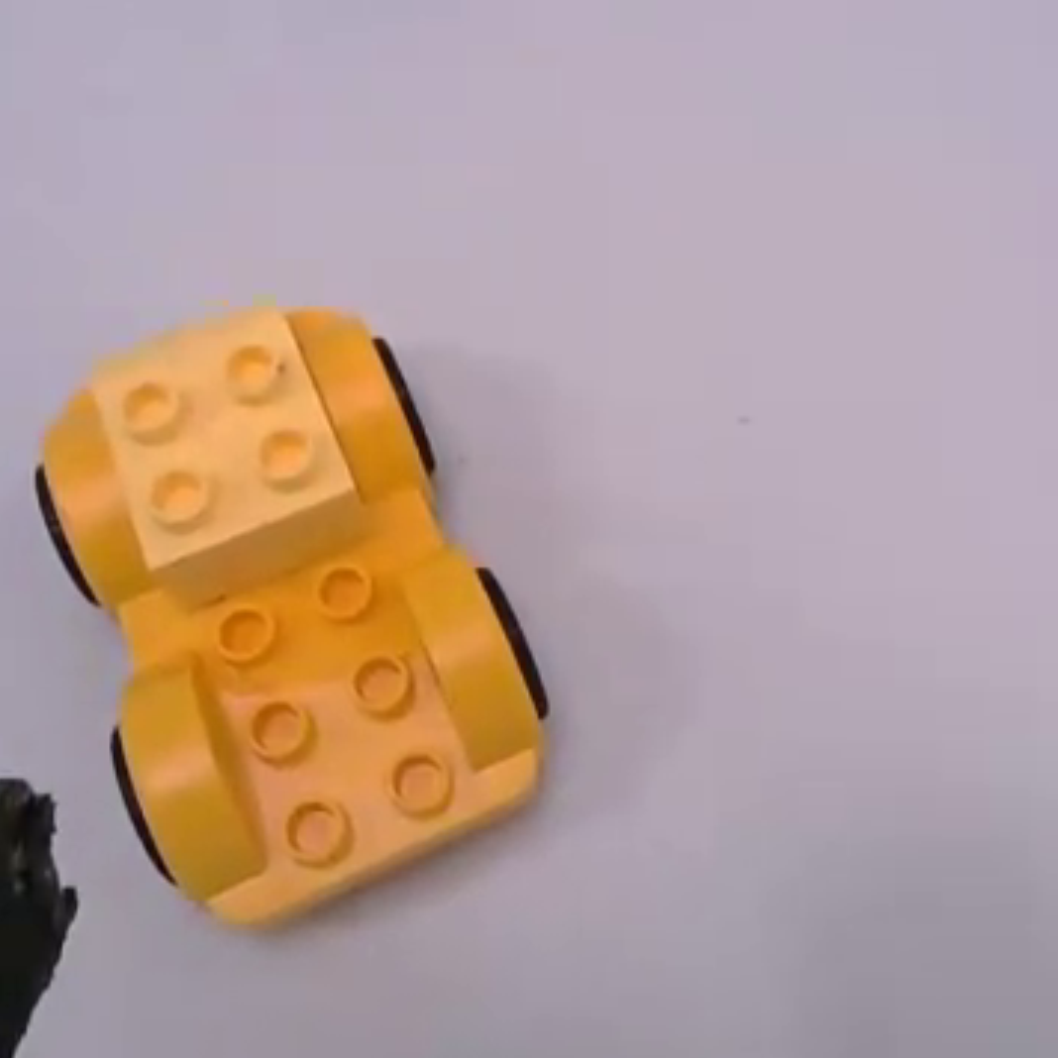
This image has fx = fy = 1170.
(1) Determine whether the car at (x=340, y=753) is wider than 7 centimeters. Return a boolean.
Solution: False
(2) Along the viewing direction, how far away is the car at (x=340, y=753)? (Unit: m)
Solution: Somewhere near 0.171 meters.
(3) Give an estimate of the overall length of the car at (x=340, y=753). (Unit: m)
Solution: Approximately 0.088 meters.
